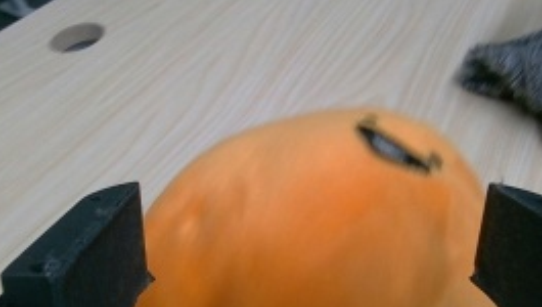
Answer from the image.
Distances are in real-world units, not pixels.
Distance (pixel (x=506, y=256), pixel (x=440, y=125))	213 millimeters
pixel (x=457, y=1) z distance from camera	394 millimeters
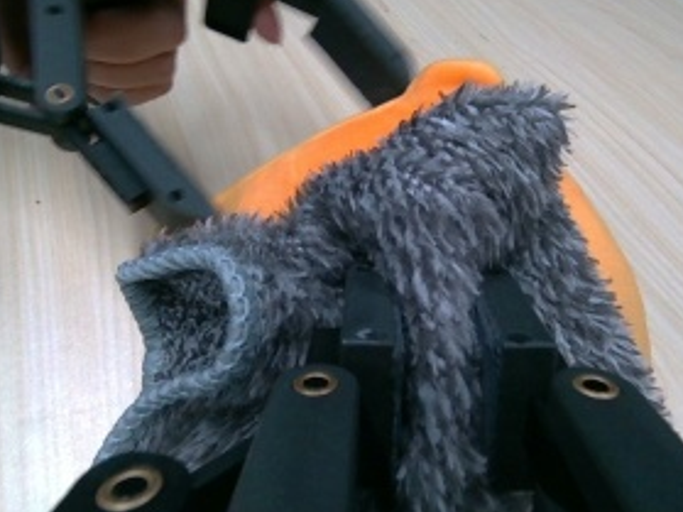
Distance (the grey fuzzy sock @ (x=441, y=175), pixel (x=268, y=158))	213 millimeters
pixel (x=268, y=158) z distance from camera	289 millimeters
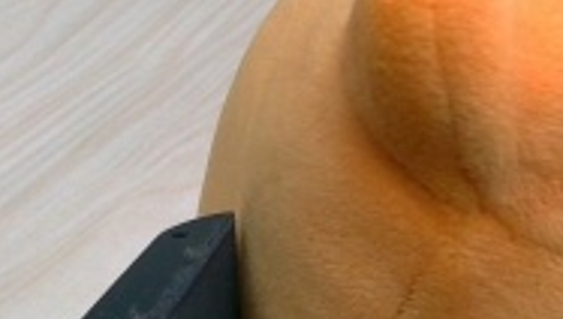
Distance (pixel (x=133, y=1), the orange plush toy @ (x=471, y=245))	295 millimeters
pixel (x=158, y=7) z distance from camera	335 millimeters
